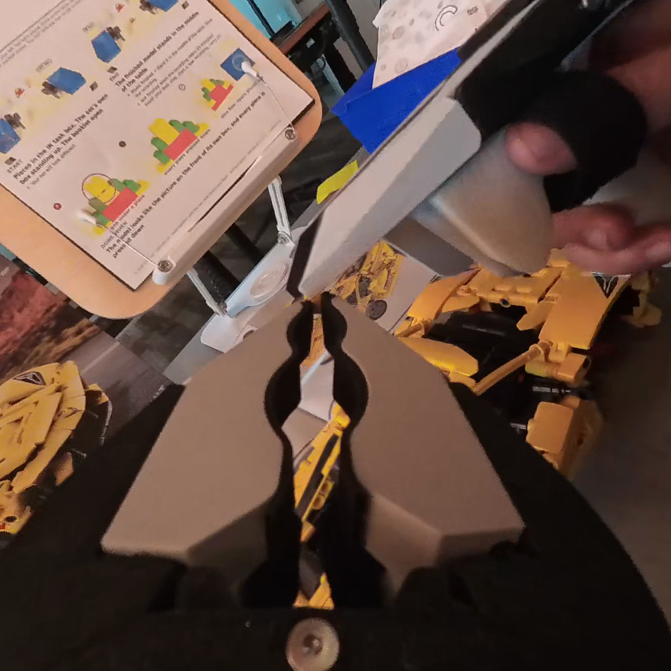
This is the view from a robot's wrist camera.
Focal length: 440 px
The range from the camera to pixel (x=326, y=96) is 4304 mm.
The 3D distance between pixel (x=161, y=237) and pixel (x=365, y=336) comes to 370 mm.
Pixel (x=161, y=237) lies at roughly 423 mm from the camera.
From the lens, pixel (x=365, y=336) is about 112 mm away.
